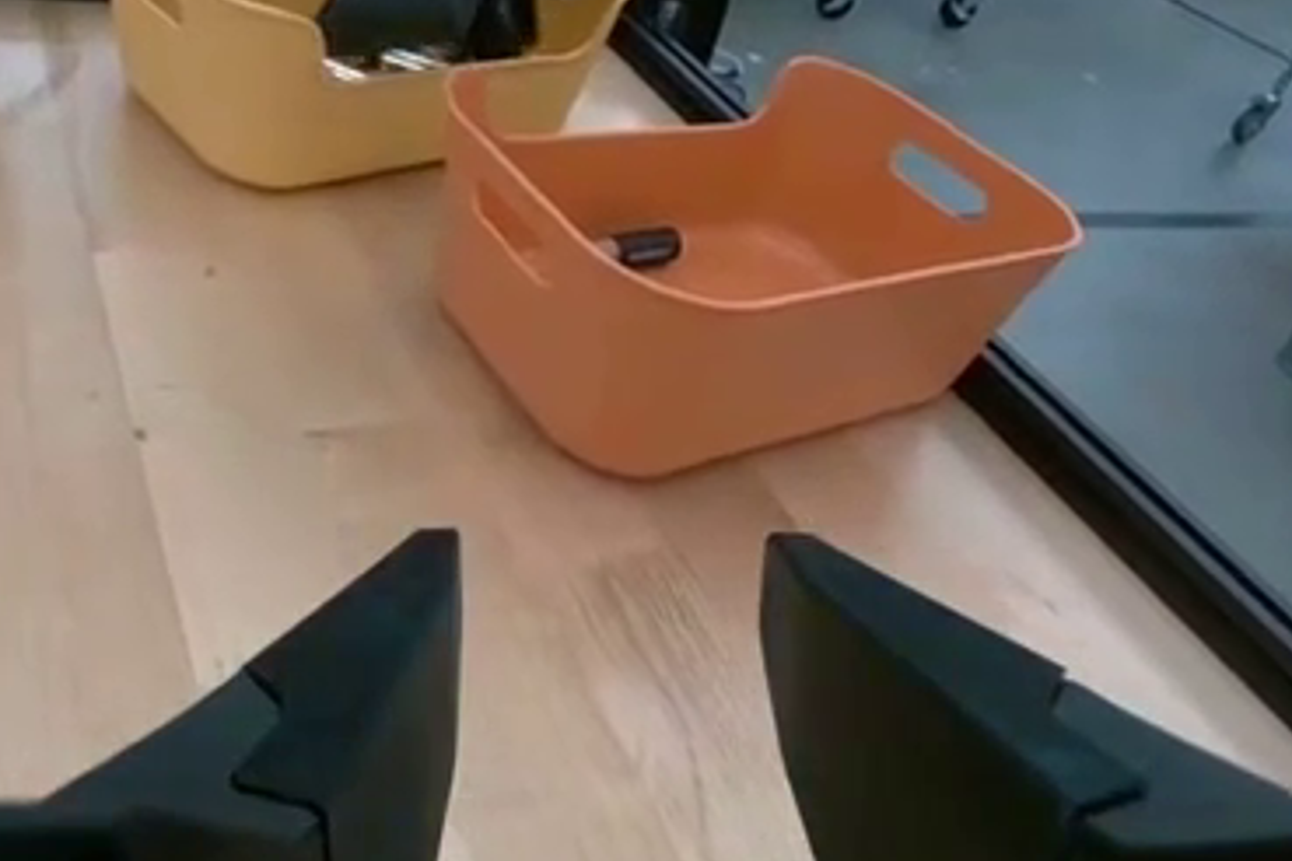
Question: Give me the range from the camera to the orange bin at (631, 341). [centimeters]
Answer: About 31.5 cm from the camera.

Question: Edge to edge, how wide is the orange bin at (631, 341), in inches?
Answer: About 7.7 in, judging by the image.

